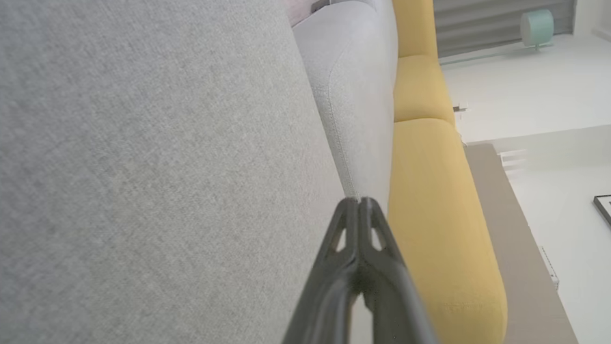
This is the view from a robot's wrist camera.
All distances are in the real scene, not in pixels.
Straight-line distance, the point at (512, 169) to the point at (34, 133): 2.347 meters.
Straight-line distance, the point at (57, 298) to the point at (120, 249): 0.028 meters.
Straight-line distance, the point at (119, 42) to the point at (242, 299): 0.157 meters.
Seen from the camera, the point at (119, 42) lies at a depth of 0.161 meters.
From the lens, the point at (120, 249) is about 0.151 meters away.
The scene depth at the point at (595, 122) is 1.775 meters.
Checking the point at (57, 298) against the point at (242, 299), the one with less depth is the point at (57, 298).
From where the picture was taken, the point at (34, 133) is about 0.127 meters away.
